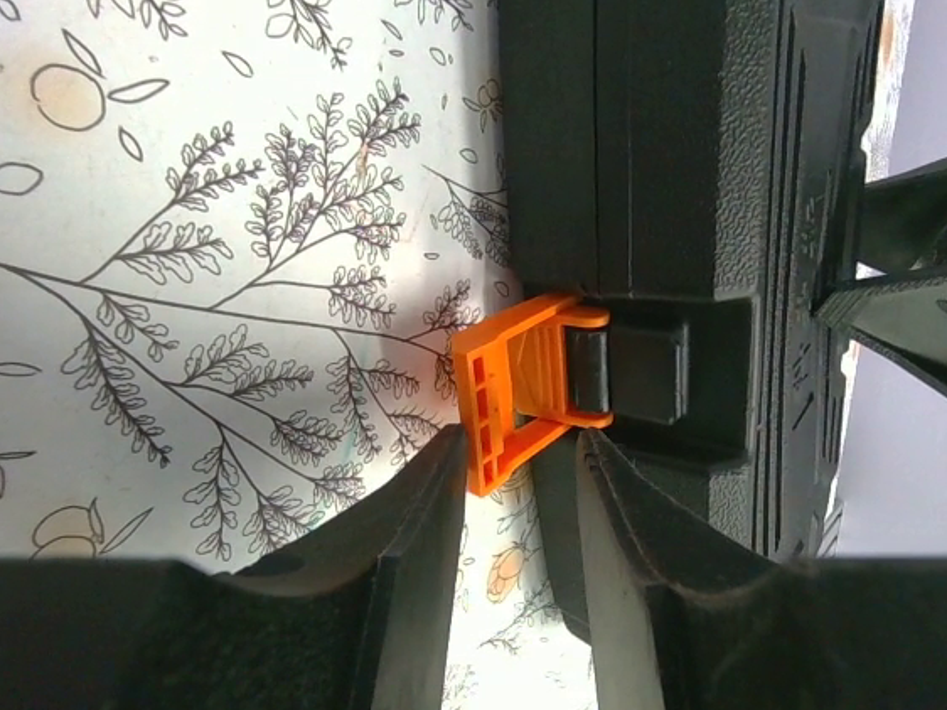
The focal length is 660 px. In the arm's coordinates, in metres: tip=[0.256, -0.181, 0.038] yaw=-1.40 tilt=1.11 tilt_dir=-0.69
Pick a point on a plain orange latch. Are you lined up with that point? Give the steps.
Plain orange latch: pixel (508, 356)
Going straight down, the gripper lands at: (487, 429)
Offset right in the picture ≈ 0.014 m
Offset up in the picture ≈ 0.014 m
Picture right, in the arm's axes = (cos(yaw), sin(yaw)) = (cos(-1.40), sin(-1.40)) = (0.170, -0.985)
Picture up, in the arm's axes = (-sin(yaw), cos(yaw)) = (0.985, 0.170)
Move = offset right × picture right + offset up × picture up = 0.014 × (0.170, -0.985) + 0.014 × (0.985, 0.170) = (0.016, -0.011) m
Target = tip + move = (0.256, -0.181) + (0.016, -0.011) = (0.272, -0.192) m
Distance to move = √(0.016² + (-0.011)²) = 0.019 m
Lined up (within 0.02 m)? 0.019 < 0.02, so yes
